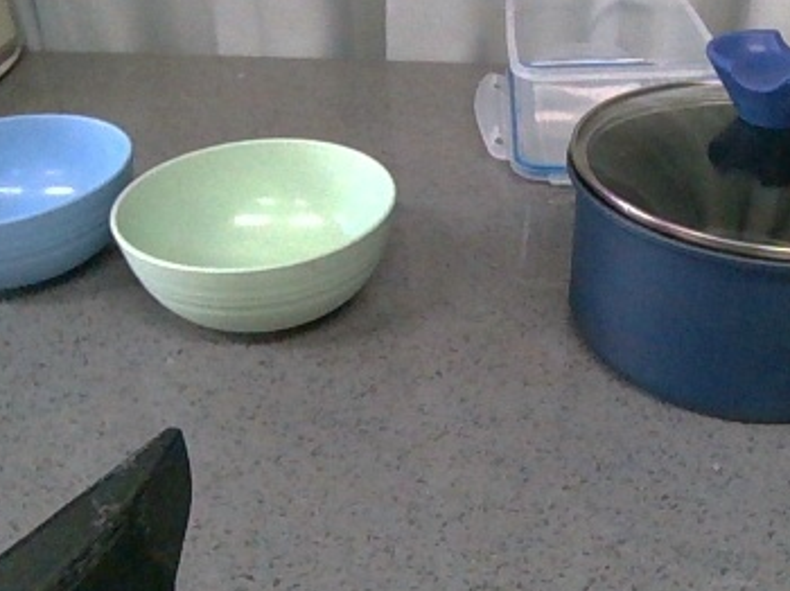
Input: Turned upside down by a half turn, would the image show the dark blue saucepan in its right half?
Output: no
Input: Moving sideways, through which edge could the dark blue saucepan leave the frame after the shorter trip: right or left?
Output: right
